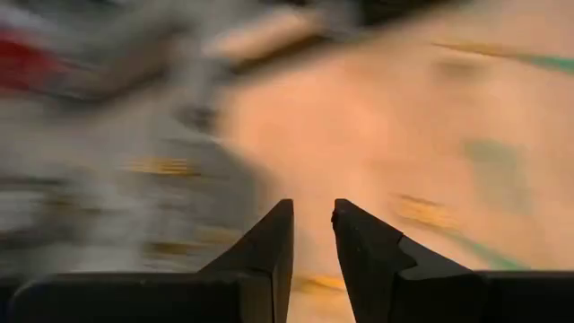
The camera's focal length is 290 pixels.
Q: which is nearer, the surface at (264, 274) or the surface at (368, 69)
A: The surface at (264, 274)
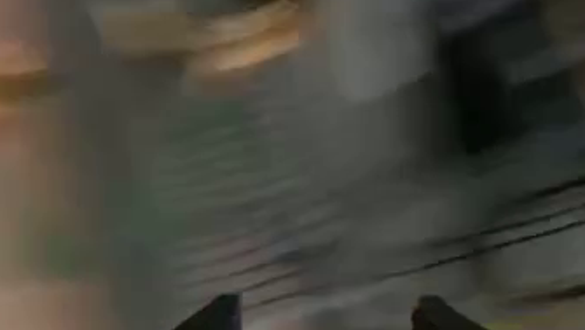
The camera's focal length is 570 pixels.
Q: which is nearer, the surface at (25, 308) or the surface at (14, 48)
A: The surface at (25, 308)
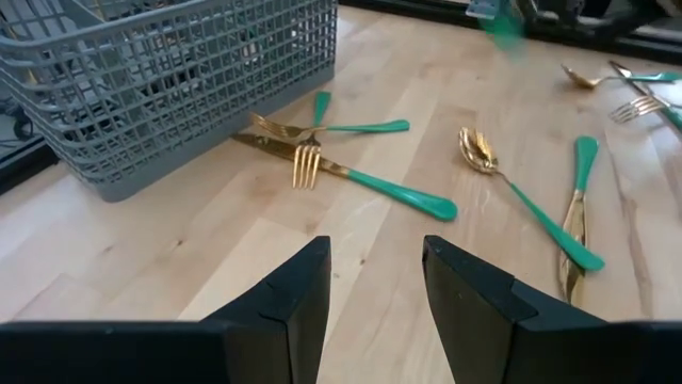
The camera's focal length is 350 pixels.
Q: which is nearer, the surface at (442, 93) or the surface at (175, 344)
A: The surface at (175, 344)
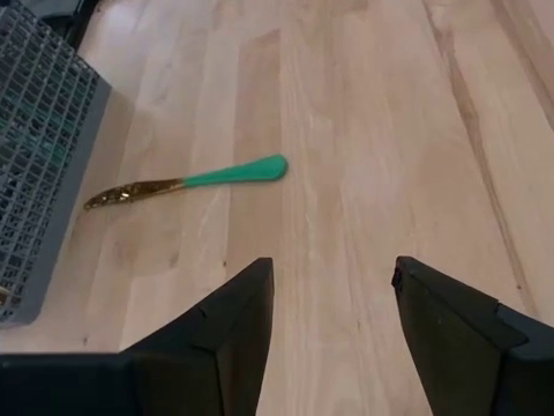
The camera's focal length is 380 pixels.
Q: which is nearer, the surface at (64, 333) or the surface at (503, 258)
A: The surface at (503, 258)
